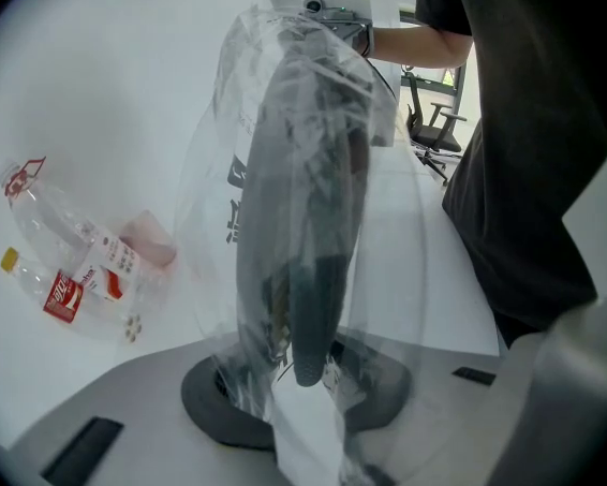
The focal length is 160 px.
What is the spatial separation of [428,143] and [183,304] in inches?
89.02

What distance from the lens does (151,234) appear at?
0.800ft

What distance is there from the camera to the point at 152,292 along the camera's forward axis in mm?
218

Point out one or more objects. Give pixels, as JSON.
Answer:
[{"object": "dark footwear", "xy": [306, 210]}, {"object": "bag", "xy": [221, 189]}]

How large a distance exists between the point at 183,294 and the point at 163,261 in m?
0.101

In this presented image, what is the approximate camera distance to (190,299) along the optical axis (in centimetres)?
21.8

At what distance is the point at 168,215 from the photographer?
0.309 metres

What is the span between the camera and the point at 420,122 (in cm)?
142.4

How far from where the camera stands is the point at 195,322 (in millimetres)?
195

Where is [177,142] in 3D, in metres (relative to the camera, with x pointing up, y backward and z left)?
(0.254, -0.302, 0.310)

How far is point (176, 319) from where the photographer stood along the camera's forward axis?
0.204 metres

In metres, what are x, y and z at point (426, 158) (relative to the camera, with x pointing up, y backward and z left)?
(0.957, -1.477, -1.388)

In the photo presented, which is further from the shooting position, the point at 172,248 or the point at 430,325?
the point at 172,248

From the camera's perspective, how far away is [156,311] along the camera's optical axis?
0.701 ft

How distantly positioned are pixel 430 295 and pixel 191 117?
64.4 cm

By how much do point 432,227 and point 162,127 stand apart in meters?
0.595
